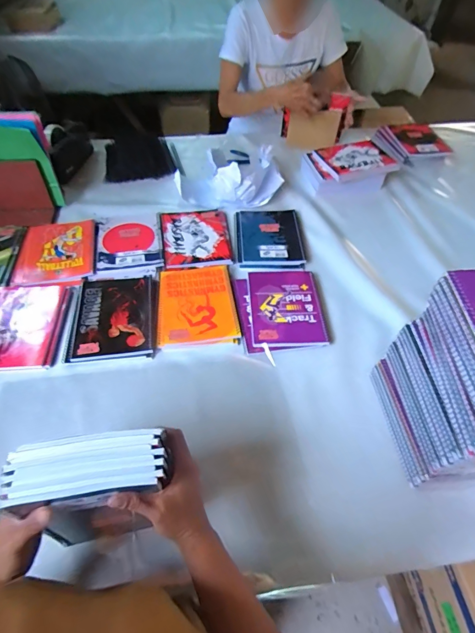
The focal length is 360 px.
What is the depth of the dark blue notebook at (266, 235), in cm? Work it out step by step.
Opposite edges: (235, 239), (303, 239)
True span ~ 16.6 cm
Span in the image = 303 - 235 = 68 px
Depth = focal length * true span / span in the image = 360 * 16.6 / 68 = 87.9 cm
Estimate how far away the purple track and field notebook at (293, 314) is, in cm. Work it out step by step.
Opposite edges: (250, 310), (323, 310)
True span ~ 15.0 cm
Span in the image = 323 - 250 = 73 px
Depth = focal length * true span / span in the image = 360 * 15.0 / 73 = 74.0 cm
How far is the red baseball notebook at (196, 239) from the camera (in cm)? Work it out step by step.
Opposite edges: (161, 239), (230, 239)
True span ~ 16.7 cm
Span in the image = 230 - 161 = 69 px
Depth = focal length * true span / span in the image = 360 * 16.7 / 69 = 87.1 cm
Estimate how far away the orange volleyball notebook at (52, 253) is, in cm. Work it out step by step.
Opposite edges: (17, 258), (94, 257)
True span ~ 17.5 cm
Span in the image = sqrt((94 - 17)**2 + (258 - 257)**2) = 77 px
Depth = focal length * true span / span in the image = 360 * 17.5 / 77 = 81.8 cm
